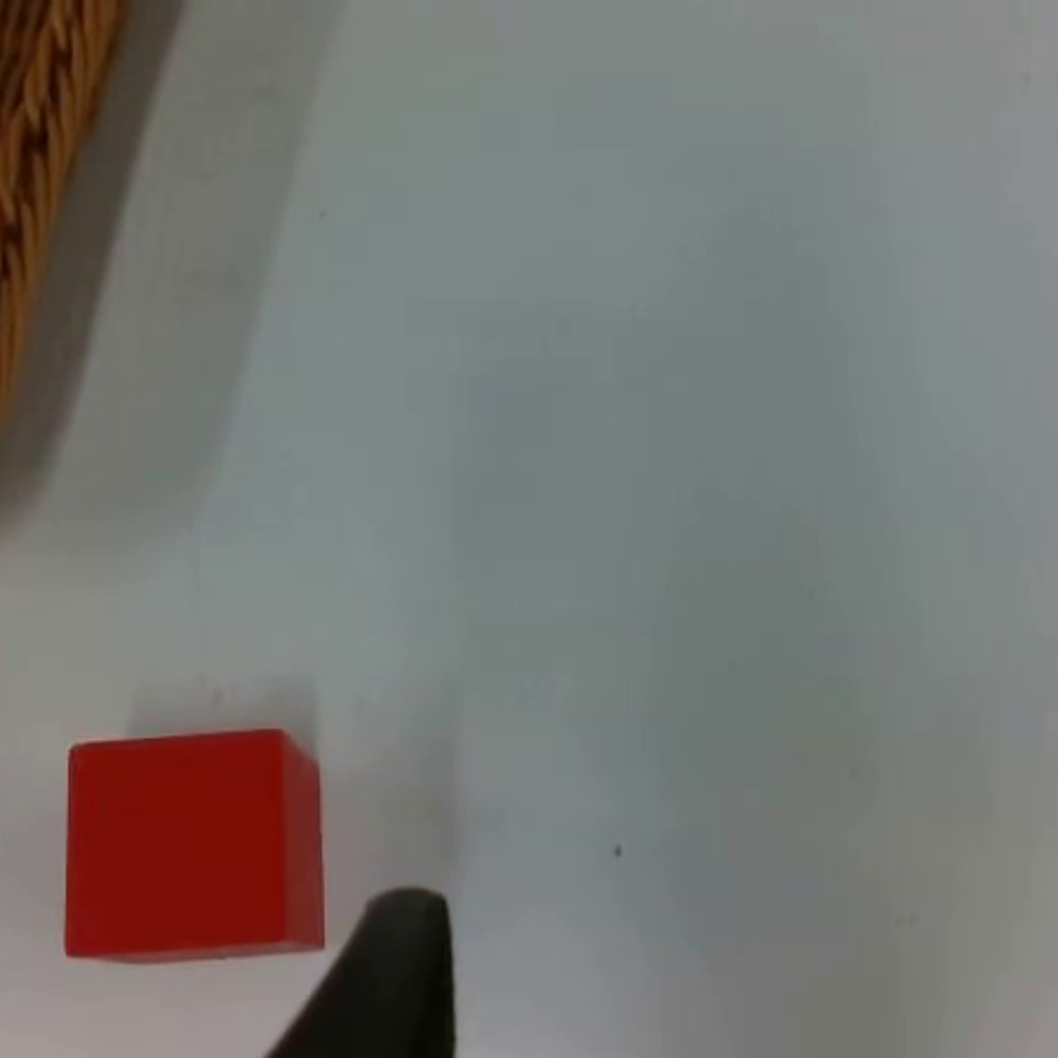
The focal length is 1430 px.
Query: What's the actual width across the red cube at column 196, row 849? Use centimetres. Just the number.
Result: 6.0
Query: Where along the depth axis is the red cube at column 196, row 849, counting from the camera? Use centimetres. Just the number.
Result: 31.9
